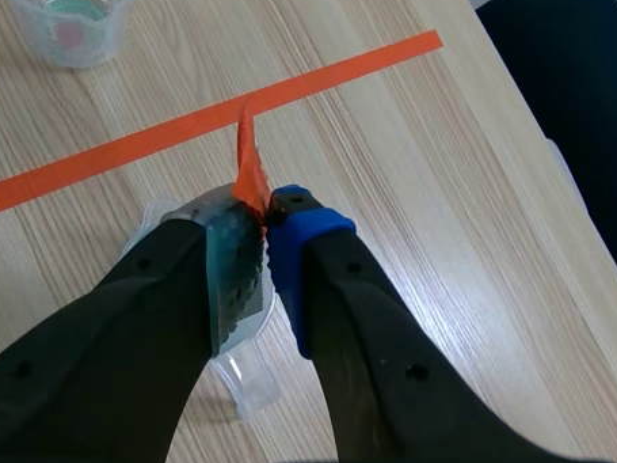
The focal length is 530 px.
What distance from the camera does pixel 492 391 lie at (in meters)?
0.468

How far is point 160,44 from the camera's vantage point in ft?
1.388

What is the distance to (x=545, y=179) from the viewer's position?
536mm

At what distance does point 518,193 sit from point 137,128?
361 mm

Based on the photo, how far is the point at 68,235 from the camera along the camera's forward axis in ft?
1.226

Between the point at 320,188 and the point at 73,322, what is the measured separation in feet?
1.240

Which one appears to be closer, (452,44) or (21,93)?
(21,93)

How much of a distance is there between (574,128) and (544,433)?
316 mm

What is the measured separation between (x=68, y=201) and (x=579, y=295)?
1.542 feet

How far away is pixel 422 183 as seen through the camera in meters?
0.484

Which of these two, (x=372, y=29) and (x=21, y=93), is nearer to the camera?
(x=21, y=93)

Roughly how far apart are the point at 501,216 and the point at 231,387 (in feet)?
0.972

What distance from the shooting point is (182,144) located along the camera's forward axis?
41.4cm

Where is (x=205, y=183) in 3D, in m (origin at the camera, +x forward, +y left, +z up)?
(0.414, 0.080, 0.037)

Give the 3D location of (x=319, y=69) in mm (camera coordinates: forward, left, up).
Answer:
(469, -10, 145)

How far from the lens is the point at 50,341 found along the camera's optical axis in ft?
0.235

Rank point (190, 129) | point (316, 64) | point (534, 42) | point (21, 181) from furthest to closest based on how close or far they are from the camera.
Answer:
1. point (534, 42)
2. point (316, 64)
3. point (190, 129)
4. point (21, 181)

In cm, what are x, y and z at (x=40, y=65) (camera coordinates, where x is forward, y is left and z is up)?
(38.8, 20.0, 12.3)

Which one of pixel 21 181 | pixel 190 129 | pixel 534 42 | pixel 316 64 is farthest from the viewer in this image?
pixel 534 42

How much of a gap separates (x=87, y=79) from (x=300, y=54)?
0.591 feet

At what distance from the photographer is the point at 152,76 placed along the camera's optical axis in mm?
416

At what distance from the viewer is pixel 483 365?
470mm

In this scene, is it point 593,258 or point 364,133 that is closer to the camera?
point 364,133
